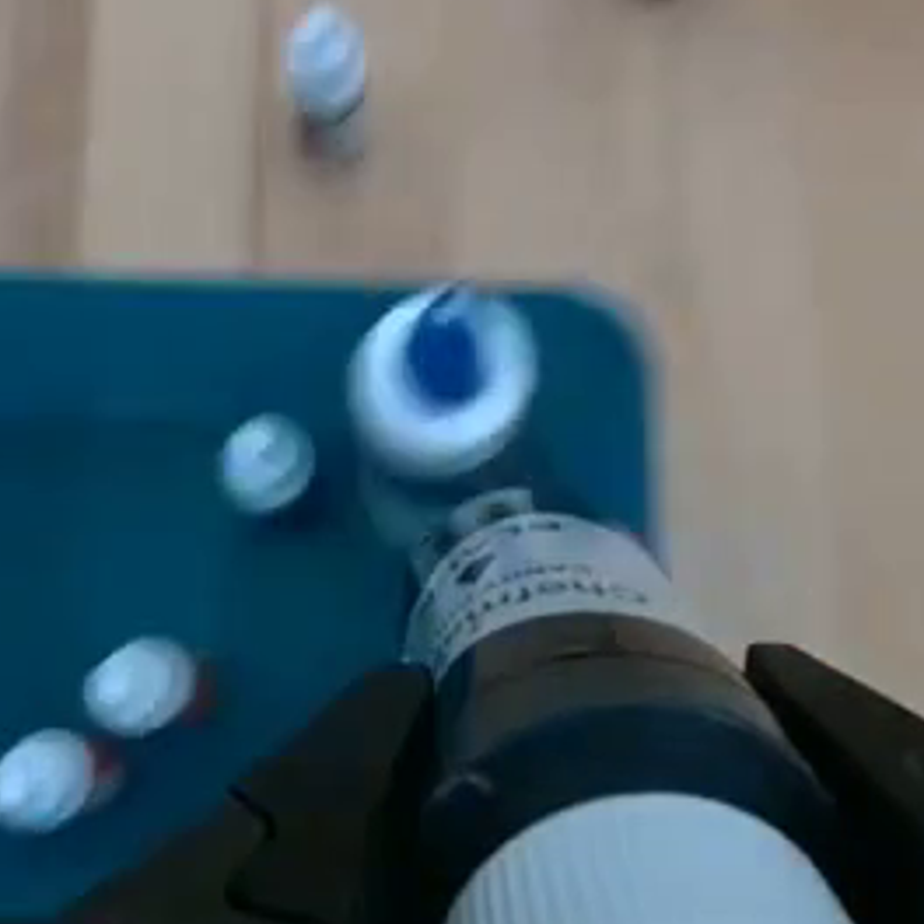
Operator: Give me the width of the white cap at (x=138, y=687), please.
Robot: About 0.9 in
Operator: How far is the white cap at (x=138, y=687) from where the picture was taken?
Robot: About 8.9 in
